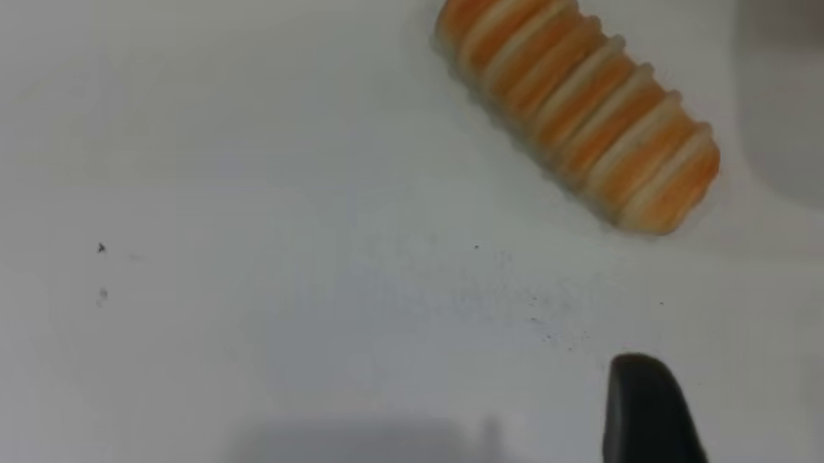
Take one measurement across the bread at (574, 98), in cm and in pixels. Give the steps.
True size ≈ 5.5 cm
Edges: (530, 143), (624, 49)
Apparent size = √((624 − 530)² + (143 − 49)²) = 133 px
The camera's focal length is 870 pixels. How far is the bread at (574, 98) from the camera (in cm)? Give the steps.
Distance from the camera = focal length × true size / apparent size = 870 × 5.5 / 133 = 36.0 cm
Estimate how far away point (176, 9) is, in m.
0.386
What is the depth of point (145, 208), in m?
0.355
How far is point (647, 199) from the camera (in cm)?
34.8
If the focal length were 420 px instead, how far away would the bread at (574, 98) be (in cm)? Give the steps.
Distance from the camera = focal length × true size / apparent size = 420 × 5.5 / 133 = 17.4 cm
